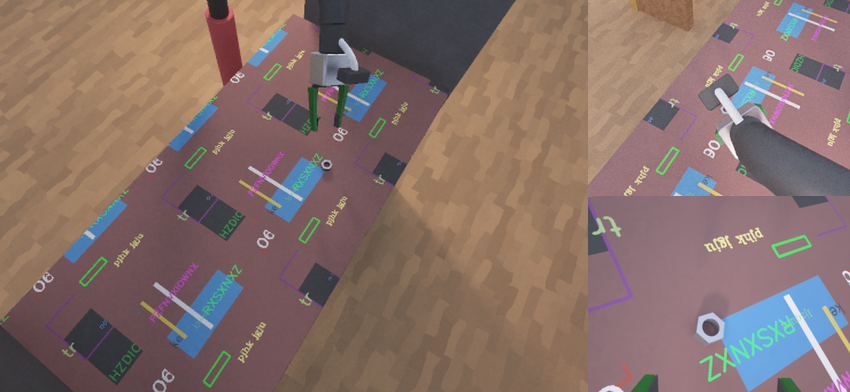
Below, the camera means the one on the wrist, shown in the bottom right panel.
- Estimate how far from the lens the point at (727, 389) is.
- 21.4 cm
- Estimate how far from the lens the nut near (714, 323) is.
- 22.7 cm
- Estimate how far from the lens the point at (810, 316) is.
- 28.3 cm
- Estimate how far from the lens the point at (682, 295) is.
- 23.4 cm
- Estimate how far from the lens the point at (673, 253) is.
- 24.9 cm
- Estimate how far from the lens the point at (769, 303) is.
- 26.9 cm
